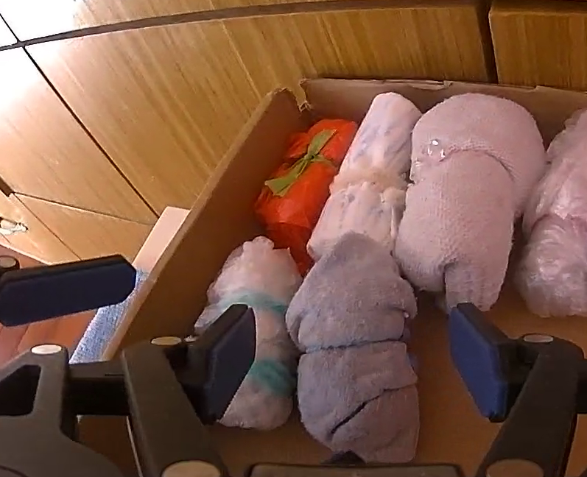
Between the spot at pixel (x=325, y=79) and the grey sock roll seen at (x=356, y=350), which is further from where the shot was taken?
The spot at pixel (x=325, y=79)

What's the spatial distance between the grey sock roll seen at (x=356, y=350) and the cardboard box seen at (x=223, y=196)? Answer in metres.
0.099 metres

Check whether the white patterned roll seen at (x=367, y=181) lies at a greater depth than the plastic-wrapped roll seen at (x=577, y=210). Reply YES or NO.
YES

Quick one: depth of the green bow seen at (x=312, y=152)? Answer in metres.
0.239 metres

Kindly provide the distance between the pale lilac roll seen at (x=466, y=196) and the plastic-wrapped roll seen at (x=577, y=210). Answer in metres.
0.039 metres

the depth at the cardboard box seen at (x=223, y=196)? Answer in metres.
0.235 metres

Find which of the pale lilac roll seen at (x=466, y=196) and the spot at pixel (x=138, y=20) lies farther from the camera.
The spot at pixel (x=138, y=20)

